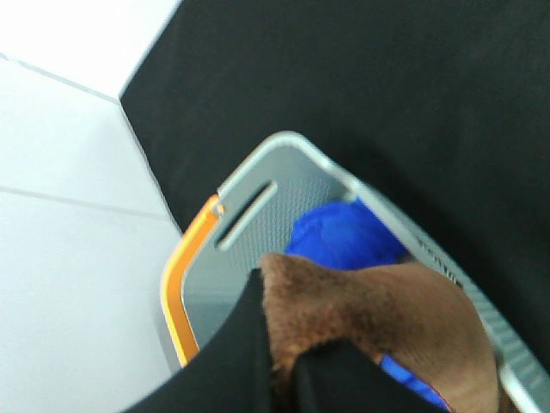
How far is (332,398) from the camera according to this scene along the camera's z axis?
0.201 ft

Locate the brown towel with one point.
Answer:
(369,319)

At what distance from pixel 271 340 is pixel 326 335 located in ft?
0.035

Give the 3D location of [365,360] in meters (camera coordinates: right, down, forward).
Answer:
(0.016, 0.030, 0.074)

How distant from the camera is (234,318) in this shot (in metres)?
0.089

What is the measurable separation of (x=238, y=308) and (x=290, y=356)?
0.067 feet

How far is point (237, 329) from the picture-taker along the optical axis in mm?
84

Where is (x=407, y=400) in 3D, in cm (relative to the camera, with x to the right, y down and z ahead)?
(1.9, 3.0, 6.1)

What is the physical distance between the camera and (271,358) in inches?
3.04

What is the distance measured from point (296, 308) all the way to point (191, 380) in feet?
0.103

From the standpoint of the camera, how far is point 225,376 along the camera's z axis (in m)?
0.068

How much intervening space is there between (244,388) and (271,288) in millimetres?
38

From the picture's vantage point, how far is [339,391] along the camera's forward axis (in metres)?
0.063

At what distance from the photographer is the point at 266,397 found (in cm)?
6.2

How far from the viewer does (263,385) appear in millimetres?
65
